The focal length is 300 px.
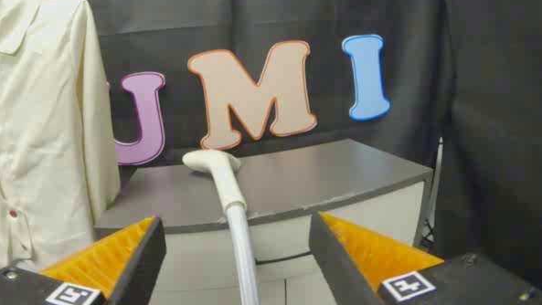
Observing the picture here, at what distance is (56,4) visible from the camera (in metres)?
0.331

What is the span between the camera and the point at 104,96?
1.411 ft

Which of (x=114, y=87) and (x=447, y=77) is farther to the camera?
(x=447, y=77)

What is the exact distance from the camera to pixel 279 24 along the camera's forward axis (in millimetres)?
787

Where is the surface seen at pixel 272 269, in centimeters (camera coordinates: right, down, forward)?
(0.7, 20.5, 41.0)

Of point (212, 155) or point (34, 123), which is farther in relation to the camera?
point (212, 155)

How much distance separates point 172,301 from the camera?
0.399m

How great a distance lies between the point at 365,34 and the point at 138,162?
84.9 centimetres

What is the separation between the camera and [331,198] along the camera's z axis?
0.432 metres

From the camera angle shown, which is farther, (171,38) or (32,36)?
(171,38)

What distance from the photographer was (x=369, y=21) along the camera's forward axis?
0.840m

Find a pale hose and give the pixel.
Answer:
[248, 296]

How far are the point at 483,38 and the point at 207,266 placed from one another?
103.4cm

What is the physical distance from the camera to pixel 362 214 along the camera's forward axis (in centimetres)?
43.3

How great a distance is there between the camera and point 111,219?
15.73 inches

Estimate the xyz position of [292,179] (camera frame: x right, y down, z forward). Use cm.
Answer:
(4.0, 5.7, 53.6)

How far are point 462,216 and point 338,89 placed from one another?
0.769 m

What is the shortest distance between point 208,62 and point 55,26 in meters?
0.482
